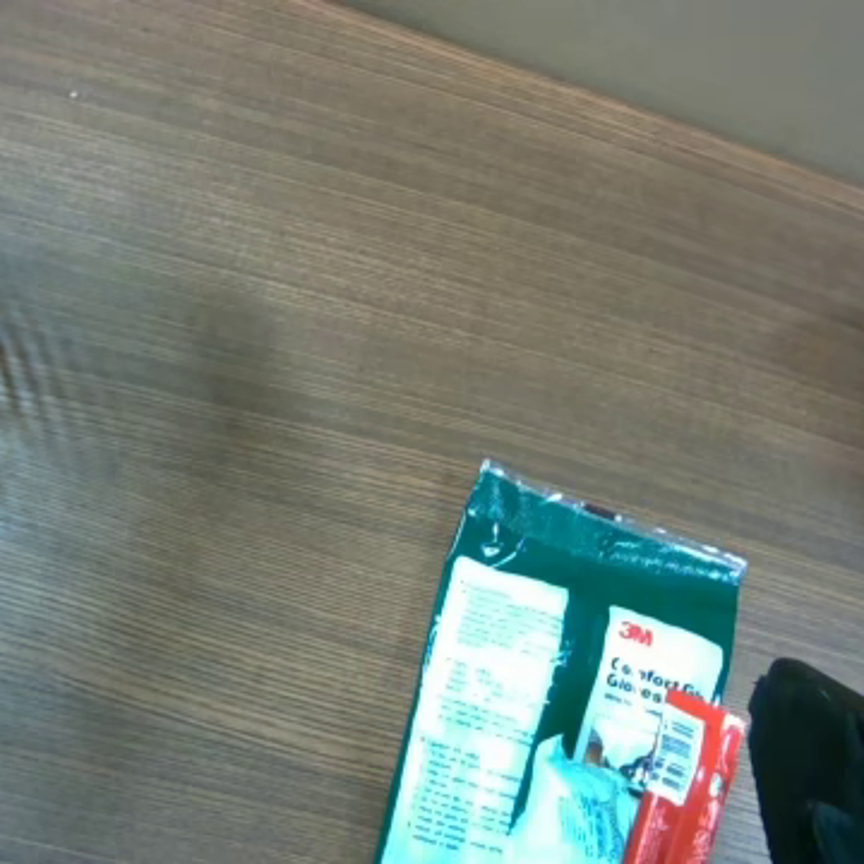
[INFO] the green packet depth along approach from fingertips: 20.1cm
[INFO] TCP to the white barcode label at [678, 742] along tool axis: 16.9cm
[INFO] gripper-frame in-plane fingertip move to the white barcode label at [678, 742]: 14.2cm to the right, then 19.3cm down
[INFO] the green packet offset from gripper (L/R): 10.4cm to the right
